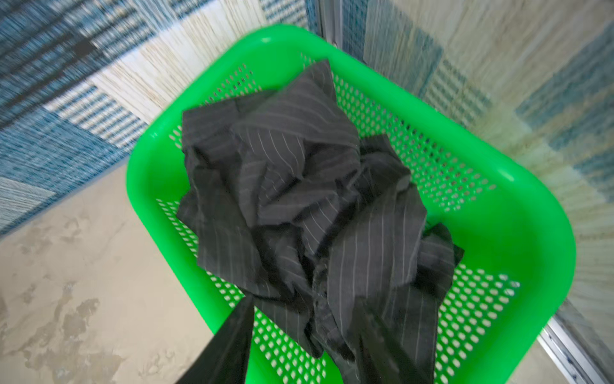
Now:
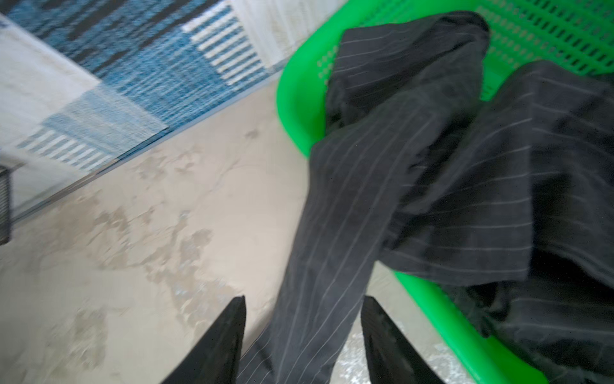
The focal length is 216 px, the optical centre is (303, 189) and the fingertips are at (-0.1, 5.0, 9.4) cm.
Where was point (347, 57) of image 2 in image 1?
[190, 133]
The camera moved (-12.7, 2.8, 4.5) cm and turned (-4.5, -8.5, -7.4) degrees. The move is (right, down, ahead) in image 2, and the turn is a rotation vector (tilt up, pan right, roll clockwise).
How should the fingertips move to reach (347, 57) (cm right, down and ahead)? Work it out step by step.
Match in image 1: (190, 133)
Lens distortion: small
Without the rotation = (190, 133) rotated by (4.5, 8.5, 7.4) degrees = (235, 107)
Disparity in x = 235 - 347 = -112 px
Pixels from centre = 235 - 303 = -68 px
Depth = (focal length * move right - pixels from centre * move ahead) / disparity = (216 * (-12.7) - (-68) * 4.5) / (-112) = (-2743.2 - (-306)) / (-112) = -2437.2 / (-112) = 21.8 cm
Right of the camera: about 4.4 cm
Down from the camera: about -12.5 cm
From the fingertips = (right, down, depth) - fingertips = (4.4, -12.5, 21.8) - (-0.1, 5.0, 9.4) = (4.5, -17.5, 12.4) cm
If I closed now, would that point be between the fingertips? no
